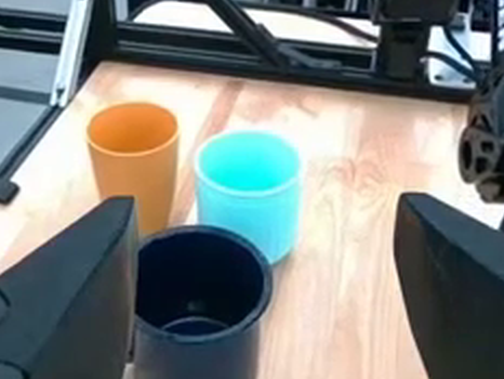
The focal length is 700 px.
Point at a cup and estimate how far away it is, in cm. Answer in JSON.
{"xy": [135, 131], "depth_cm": 59.3}
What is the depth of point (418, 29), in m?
0.757
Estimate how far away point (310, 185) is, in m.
0.663
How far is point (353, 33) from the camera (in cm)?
89.8
